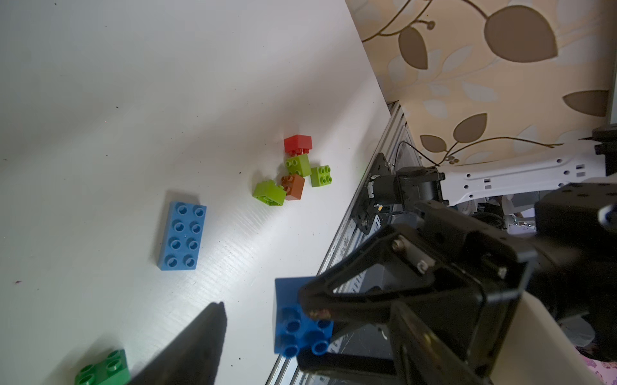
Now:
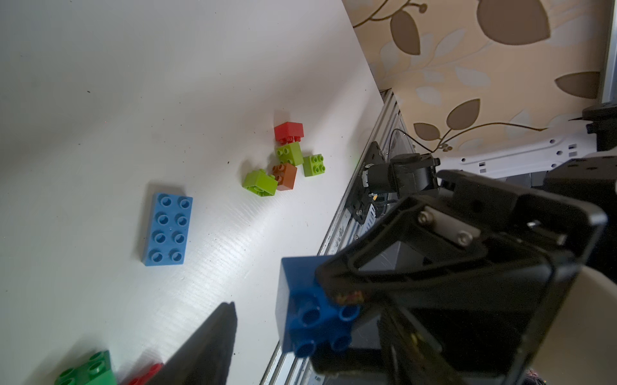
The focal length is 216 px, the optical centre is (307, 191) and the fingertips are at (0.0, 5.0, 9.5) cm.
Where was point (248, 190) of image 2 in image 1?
[257, 199]
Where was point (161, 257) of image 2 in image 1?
[176, 262]
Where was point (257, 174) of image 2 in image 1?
[266, 185]
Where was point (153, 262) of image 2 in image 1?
[168, 267]
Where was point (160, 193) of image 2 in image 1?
[177, 202]
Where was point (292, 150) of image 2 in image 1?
[301, 162]
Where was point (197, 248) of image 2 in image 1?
[209, 254]
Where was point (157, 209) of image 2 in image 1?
[174, 216]
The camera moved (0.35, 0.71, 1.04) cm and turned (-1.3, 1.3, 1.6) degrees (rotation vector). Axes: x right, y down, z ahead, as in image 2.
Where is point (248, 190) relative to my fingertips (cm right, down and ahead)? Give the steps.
Match in image 1: (257, 199)
Lens distortion: small
With the camera's turn undone = (257, 199) rotated by (1.3, -1.3, -1.6) degrees = (252, 196)
Parallax in y = 196 - 190 = 6 px, too small to triangulate
Depth ≈ 28.8 cm
Right of the camera = (x - centre x) · depth / focal length = (248 - 307) · 28.8 / 216 = -7.9 cm
Down from the camera = (y - centre y) · depth / focal length = (190 - 191) · 28.8 / 216 = -0.1 cm
Offset = (right, down, depth) - fingertips = (-7.9, -0.1, 28.8) - (0.0, 5.0, 9.5) = (-7.9, -5.1, 19.3) cm
Between the fingers? no
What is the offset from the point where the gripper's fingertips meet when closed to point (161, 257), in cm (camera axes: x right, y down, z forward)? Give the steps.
Match in image 1: (176, 262)
Lens distortion: small
With the camera's turn undone = (176, 262) rotated by (1.3, -1.3, -1.6) degrees = (172, 261)
Parallax in x = 172 - 161 = 11 px
Pixels from centre = 172 - 307 = -135 px
Depth = (focal length · move right - pixels from centre · move ahead) / parallax = (216 · 0.35 - (-135) · 1.04) / 11 = (75.6 - (-140.4)) / 11 = 216 / 11 = 19.6 cm
Right of the camera ≈ -13.3 cm
Down from the camera ≈ 5.6 cm
Offset = (right, down, depth) - fingertips = (-13.3, 5.6, 19.6) - (0.0, 5.0, 9.5) = (-13.3, 0.6, 10.1) cm
Between the fingers? no
